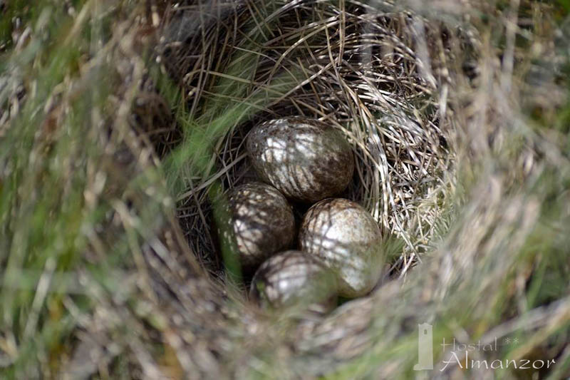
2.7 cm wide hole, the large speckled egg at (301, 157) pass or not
yes
